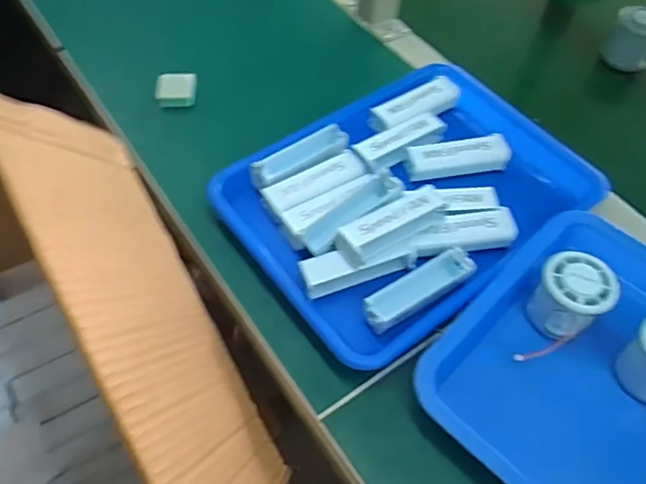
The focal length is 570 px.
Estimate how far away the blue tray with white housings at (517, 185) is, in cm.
56.5
